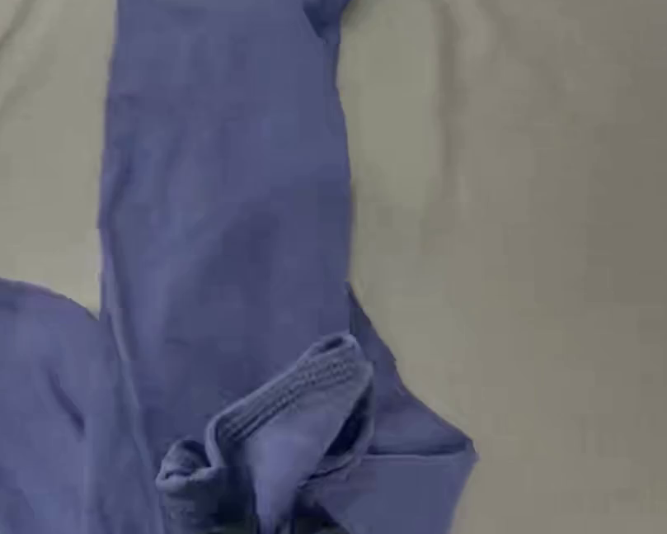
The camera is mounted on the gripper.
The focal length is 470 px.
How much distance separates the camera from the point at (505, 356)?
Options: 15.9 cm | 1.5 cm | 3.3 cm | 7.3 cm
15.9 cm
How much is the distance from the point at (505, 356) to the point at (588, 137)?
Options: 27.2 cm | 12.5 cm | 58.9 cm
12.5 cm
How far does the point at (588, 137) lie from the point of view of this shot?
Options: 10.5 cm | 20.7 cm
20.7 cm
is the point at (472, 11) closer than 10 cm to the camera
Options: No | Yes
No
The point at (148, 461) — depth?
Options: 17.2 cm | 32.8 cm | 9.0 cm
17.2 cm
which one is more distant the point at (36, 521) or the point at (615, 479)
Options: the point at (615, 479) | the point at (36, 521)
the point at (36, 521)
